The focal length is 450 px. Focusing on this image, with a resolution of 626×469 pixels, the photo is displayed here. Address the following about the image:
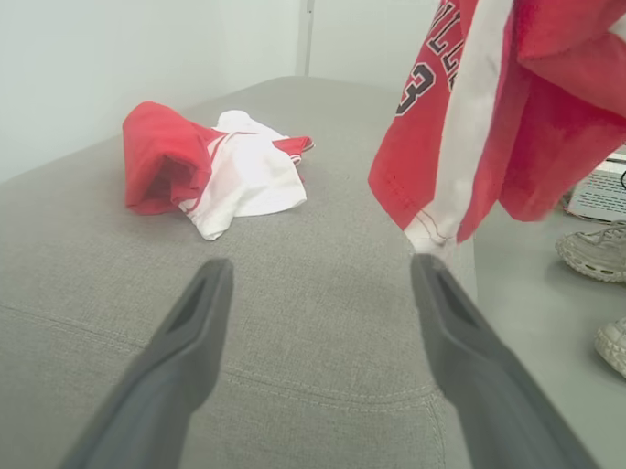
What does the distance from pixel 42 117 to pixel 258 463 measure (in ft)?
2.126

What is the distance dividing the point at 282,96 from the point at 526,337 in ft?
2.151

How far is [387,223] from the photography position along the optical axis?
44.0cm

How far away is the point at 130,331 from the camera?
32.8cm

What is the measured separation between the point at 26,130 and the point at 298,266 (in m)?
0.550

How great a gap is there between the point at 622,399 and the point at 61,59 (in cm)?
105.5

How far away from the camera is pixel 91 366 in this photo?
1.067 ft

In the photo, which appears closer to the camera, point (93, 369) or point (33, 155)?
point (93, 369)

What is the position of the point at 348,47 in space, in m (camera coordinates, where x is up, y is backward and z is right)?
(0.724, -1.723, 0.141)

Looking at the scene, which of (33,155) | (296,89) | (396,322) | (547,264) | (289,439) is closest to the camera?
(289,439)

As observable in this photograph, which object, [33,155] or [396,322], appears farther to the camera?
[33,155]

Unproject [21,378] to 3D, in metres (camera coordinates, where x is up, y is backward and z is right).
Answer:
(-0.109, -0.340, -0.219)

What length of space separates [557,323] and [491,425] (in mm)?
944

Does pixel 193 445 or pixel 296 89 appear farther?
pixel 296 89

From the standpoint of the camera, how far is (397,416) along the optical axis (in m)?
0.292

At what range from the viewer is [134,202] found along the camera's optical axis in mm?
407

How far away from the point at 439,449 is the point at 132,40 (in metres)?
0.849

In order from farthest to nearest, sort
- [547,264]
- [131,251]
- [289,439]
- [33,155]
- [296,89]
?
[547,264]
[296,89]
[33,155]
[131,251]
[289,439]

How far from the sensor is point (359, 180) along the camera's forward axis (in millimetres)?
510

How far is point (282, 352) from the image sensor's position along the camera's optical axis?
1.024ft

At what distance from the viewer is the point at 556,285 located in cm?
99.7

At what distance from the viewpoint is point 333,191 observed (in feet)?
1.587

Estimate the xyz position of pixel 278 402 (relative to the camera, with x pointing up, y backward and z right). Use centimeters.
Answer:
(-11.1, -29.7, -2.2)
